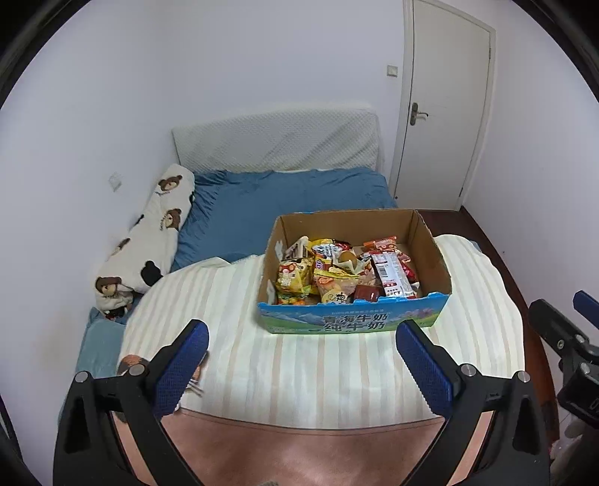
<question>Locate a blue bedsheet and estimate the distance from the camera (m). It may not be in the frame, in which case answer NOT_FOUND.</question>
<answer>(261, 209), 1.26 m</answer>
